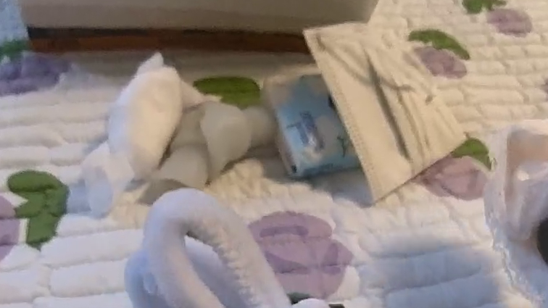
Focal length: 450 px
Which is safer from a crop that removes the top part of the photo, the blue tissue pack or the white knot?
The white knot
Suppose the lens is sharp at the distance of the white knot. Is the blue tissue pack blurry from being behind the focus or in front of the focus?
Behind the focus
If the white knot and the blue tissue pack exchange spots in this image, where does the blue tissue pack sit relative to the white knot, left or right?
Left
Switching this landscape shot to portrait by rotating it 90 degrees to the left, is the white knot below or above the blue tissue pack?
Below
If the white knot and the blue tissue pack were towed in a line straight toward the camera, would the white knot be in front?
Yes
